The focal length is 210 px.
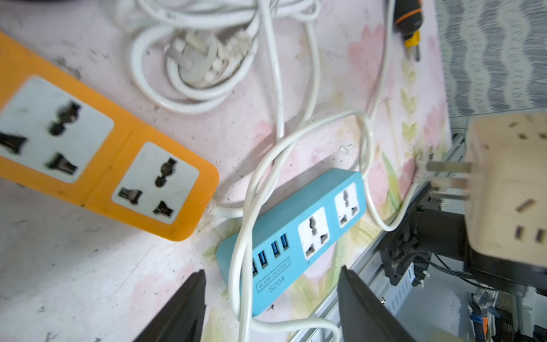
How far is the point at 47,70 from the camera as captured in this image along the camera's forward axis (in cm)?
9.3

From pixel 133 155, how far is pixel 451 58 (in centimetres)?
64.3

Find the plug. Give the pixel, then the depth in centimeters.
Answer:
[526,191], 9.2 centimeters

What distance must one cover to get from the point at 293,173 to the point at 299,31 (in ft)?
0.443

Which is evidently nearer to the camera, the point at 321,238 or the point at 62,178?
the point at 62,178

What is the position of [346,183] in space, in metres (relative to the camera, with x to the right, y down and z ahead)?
(0.073, 0.011, 0.216)

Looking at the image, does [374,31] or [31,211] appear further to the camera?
[374,31]

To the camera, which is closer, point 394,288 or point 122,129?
point 122,129

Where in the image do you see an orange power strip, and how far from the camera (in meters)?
(96, 148), 0.105 meters

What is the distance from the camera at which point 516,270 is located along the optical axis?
0.243 m

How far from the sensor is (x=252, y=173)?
0.192m

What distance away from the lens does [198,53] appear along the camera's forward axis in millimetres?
136

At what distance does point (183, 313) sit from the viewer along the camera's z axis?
0.250ft

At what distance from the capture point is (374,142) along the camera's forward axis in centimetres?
30.2

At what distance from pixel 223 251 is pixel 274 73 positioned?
0.136 meters

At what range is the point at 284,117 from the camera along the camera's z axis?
208 mm

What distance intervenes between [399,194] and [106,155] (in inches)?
14.84

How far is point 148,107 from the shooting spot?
0.143 m

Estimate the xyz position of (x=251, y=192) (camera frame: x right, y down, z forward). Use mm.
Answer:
(-17, 15, 167)
